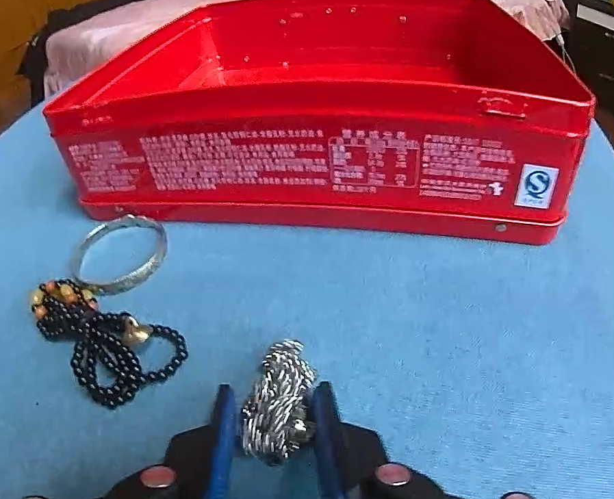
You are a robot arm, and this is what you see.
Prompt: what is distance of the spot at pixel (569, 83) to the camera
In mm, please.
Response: 146 mm

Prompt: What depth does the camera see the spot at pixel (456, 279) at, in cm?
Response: 15.7 cm

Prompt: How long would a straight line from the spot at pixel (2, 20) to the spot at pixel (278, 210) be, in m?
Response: 3.199 m

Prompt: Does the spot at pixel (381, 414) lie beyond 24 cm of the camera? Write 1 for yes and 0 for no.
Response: 0

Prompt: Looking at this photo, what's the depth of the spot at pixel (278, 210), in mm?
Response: 182 mm

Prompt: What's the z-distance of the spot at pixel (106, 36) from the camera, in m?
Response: 0.909 m

